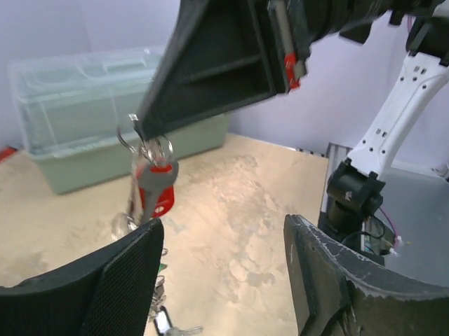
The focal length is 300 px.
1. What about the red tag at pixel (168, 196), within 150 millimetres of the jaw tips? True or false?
True
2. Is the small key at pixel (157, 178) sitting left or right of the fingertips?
left
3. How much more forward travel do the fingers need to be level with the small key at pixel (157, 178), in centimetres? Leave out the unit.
3.6
